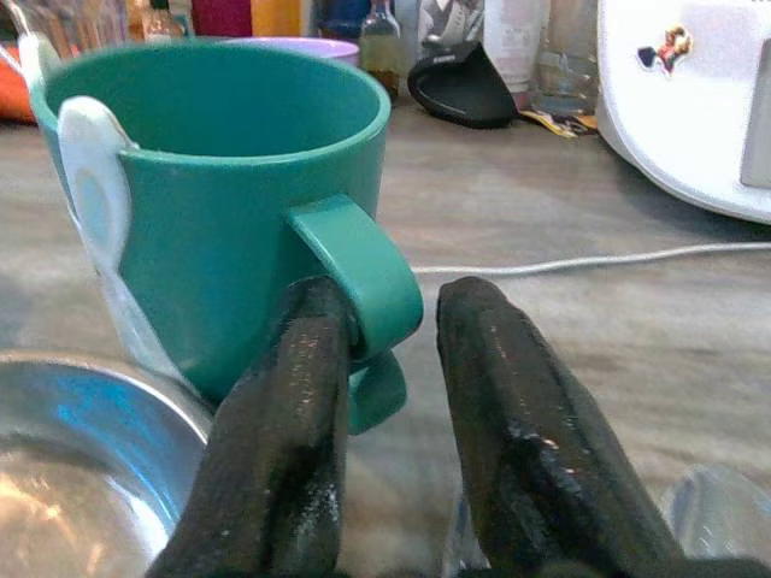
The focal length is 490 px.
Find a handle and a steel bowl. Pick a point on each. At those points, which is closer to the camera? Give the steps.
Handle: pixel (357, 253), depth ≈ 10.1 cm
Steel bowl: pixel (103, 438), depth ≈ 13.0 cm
Compare the depths: 10.1 < 13.0
Answer: handle
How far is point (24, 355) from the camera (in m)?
0.137
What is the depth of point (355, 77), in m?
0.150
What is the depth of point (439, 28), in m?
0.504
